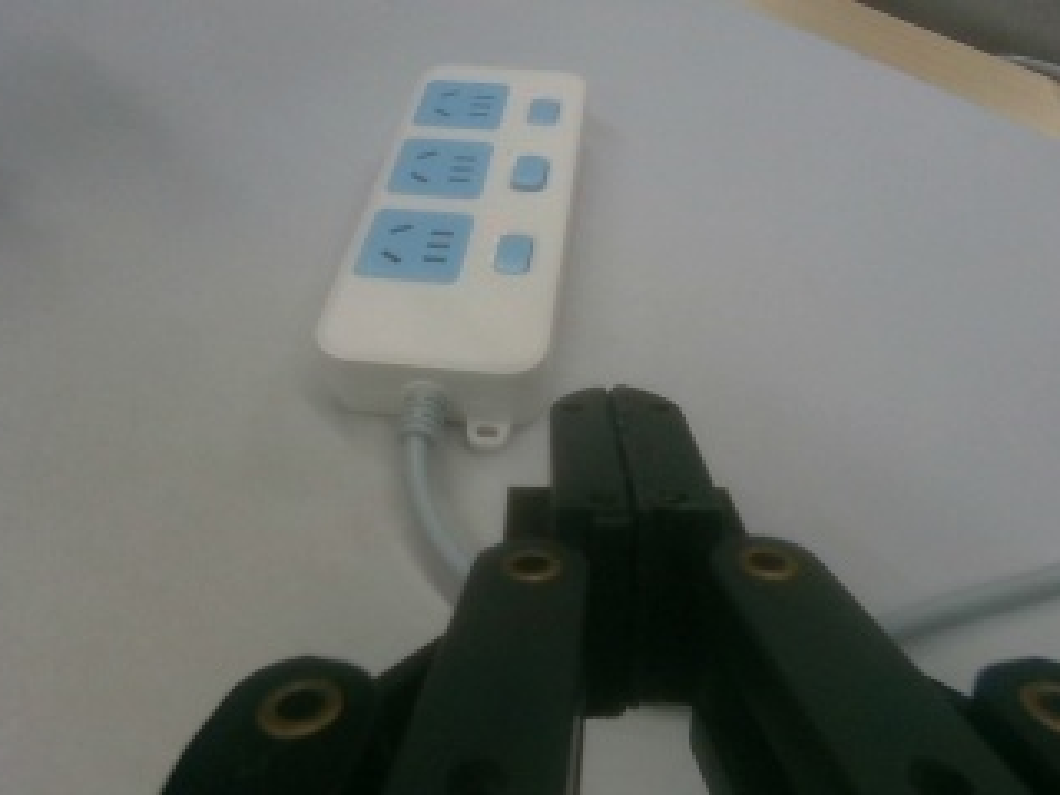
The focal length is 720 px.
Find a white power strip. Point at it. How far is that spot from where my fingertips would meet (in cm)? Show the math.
Where the fingertips would meet: pixel (602, 439), depth ≈ 11.2 cm
White power strip: pixel (442, 303), depth ≈ 22.4 cm
Ahead = object depth - fingertip depth = 22.4 - 11.2 = 11.2 cm
Right of the fingertips ≈ -4.1 cm
Down from the fingertips ≈ -3.6 cm
Straight-line distance = √(ahead² + right² + down²) = √(11.2² + (-4.1)² + (-3.6)²) = 12.5 cm
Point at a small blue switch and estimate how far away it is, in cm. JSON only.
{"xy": [528, 170], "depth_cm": 26.2}
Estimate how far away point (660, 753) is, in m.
0.18
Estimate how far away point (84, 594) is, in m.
0.20
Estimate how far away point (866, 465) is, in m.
0.23
